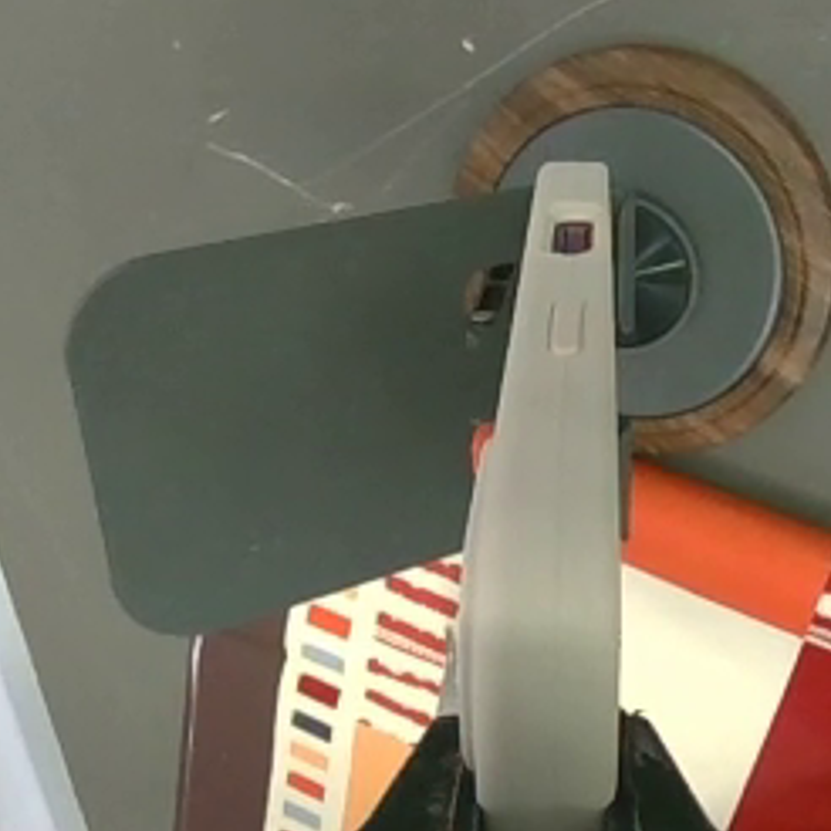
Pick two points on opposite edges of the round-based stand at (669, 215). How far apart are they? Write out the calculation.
Physical span ≈ 8.9 cm
Edge pixels: (560, 61), (792, 389)
Span in pixels = √((792 - 560)² + (389 - 61)²) = 402 px
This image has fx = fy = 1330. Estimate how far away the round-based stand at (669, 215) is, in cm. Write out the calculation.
Depth = focal length · physical span / span in pixels = 1330 · 8.9 / 402 = 29.4 cm
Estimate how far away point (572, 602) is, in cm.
11.5
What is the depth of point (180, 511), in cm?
20.5
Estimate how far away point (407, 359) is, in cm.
22.3
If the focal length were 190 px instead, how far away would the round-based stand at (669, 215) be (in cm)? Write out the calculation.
Depth = focal length · physical span / span in pixels = 190 · 8.9 / 402 = 4.2 cm
